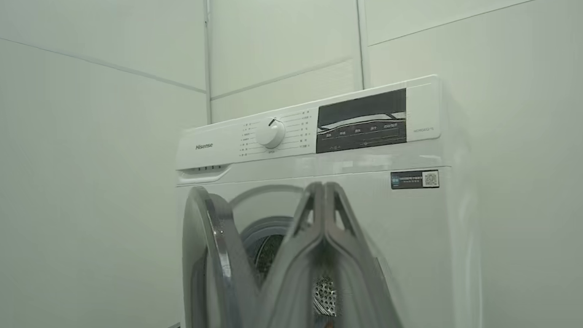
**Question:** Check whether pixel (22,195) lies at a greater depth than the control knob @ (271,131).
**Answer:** Yes

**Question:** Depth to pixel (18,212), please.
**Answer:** 1082 millimeters

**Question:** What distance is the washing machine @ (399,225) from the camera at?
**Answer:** 405 millimeters

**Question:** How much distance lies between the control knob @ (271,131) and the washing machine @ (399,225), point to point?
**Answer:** 279 millimeters

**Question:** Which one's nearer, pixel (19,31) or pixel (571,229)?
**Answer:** Pixel (571,229)

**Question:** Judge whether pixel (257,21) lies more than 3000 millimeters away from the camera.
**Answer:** No

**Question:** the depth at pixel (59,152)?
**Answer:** 1193 millimeters

